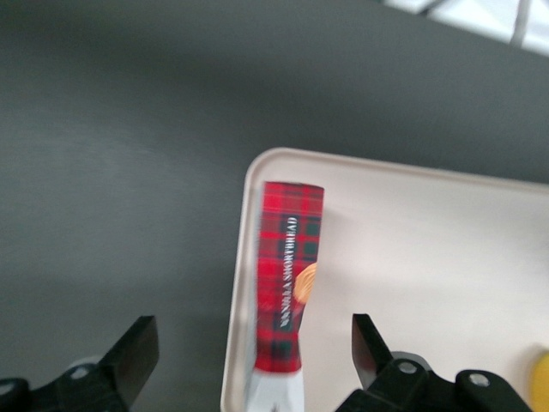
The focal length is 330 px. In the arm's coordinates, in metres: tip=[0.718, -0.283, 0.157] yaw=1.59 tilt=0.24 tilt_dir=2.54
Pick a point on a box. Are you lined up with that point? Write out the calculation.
Box: at (288, 279)
Going straight down, the gripper lands at: (240, 271)
Error right in the picture ~ 0.026 m
Error up in the picture ~ 0.009 m (measured parallel to the ground, though from here the point appears below the landing spot)
Picture right, in the arm's axes = (cos(yaw), sin(yaw)) = (cos(1.59), sin(1.59)) = (-0.019, 1.000)
Picture up, in the arm's axes = (-sin(yaw), cos(yaw)) = (-1.000, -0.019)
Move = error right * picture right + error up * picture up = 0.026 * (-0.019, 1.000) + 0.009 * (-1.000, -0.019) = (-0.009, 0.026) m
New position = tip + move = (0.718, -0.283) + (-0.009, 0.026) = (0.709, -0.257) m
Length of the move = sqrt((-0.009)**2 + 0.026**2) = 0.028 m
Lined up (within 0.02 m)? 0.028 >= 0.02, so no
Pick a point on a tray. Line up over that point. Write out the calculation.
Tray: at (428, 257)
Going straight down, the gripper lands at: (240, 271)
Error right in the picture ~ 0.187 m
Error up in the picture ~ 0.008 m
Picture right, in the arm's axes = (cos(yaw), sin(yaw)) = (cos(1.59), sin(1.59)) = (-0.019, 1.000)
Picture up, in the arm's axes = (-sin(yaw), cos(yaw)) = (-1.000, -0.019)
Move = error right * picture right + error up * picture up = 0.187 * (-0.019, 1.000) + 0.008 * (-1.000, -0.019) = (-0.012, 0.187) m
New position = tip + move = (0.718, -0.283) + (-0.012, 0.187) = (0.706, -0.096) m
Length of the move = sqrt((-0.012)**2 + 0.187**2) = 0.187 m
Lined up already (within 0.02 m)? 0.187 >= 0.02, so no
